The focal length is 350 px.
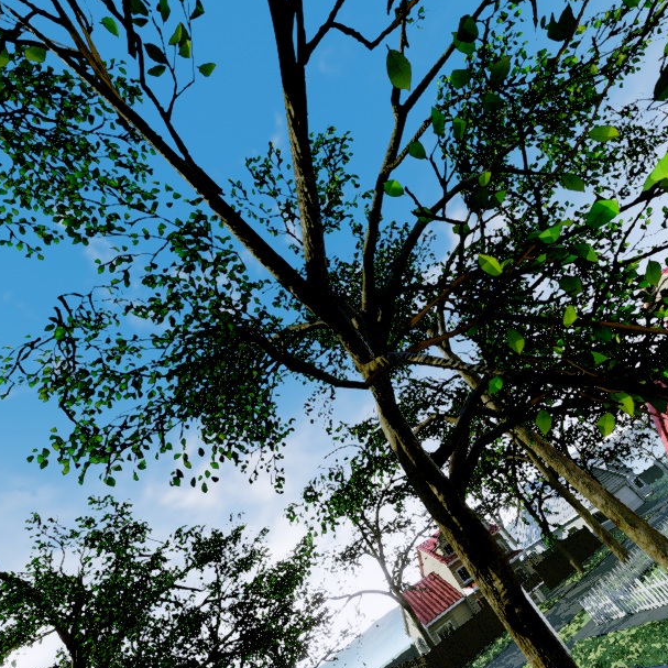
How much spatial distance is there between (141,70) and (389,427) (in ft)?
15.2

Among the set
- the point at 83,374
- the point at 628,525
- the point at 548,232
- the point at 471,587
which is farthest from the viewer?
the point at 471,587

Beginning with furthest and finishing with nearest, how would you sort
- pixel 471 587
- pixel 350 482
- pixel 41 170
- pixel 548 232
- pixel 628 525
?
pixel 471 587
pixel 628 525
pixel 41 170
pixel 350 482
pixel 548 232

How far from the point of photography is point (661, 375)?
11.6ft

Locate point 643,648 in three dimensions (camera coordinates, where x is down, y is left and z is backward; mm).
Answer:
(11512, -11302, -12531)

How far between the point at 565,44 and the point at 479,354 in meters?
32.7

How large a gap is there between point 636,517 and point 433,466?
64.3 ft

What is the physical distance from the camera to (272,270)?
2284mm

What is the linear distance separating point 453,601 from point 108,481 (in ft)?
142

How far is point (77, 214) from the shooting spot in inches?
178

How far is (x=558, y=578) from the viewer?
33.3 m

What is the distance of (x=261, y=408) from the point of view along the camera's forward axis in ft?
16.9

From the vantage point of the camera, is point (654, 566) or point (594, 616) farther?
point (654, 566)

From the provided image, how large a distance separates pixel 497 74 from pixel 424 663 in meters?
39.6

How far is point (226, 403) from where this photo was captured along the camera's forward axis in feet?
17.3

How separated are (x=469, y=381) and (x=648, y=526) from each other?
10683mm

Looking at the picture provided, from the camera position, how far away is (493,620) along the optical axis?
30263mm

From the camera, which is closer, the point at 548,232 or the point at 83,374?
the point at 548,232

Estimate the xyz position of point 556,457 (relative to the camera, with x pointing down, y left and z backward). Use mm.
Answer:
(6714, -12079, -18869)

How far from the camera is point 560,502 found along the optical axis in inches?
1786

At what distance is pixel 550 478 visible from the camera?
2601 centimetres

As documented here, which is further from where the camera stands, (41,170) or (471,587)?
(471,587)

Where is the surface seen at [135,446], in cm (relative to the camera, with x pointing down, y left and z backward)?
(145, 255, -454)
